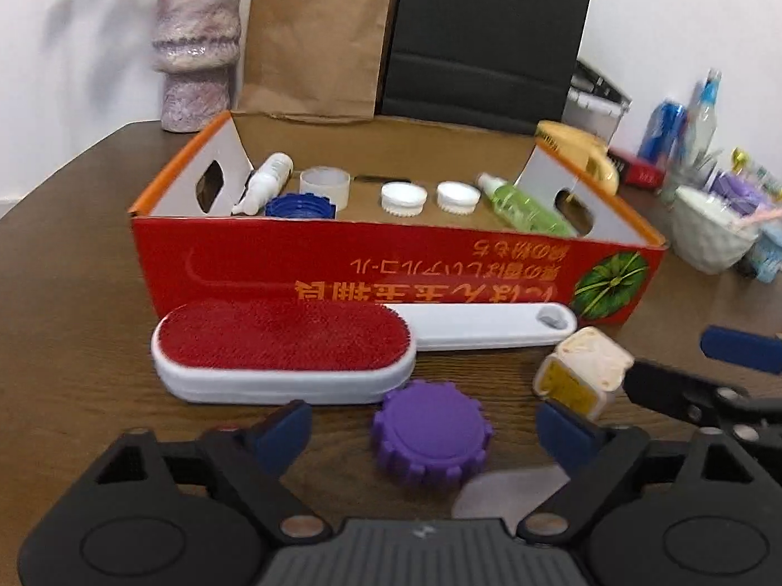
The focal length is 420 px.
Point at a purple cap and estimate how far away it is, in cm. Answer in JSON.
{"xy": [431, 441], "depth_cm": 17.0}
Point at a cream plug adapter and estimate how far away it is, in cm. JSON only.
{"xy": [581, 371], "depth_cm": 19.8}
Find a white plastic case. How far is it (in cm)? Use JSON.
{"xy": [500, 494], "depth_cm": 17.2}
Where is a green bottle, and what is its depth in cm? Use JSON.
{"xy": [517, 204], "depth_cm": 36.9}
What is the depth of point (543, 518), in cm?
6.2
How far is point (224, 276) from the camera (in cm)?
19.8
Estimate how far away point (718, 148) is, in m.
0.688
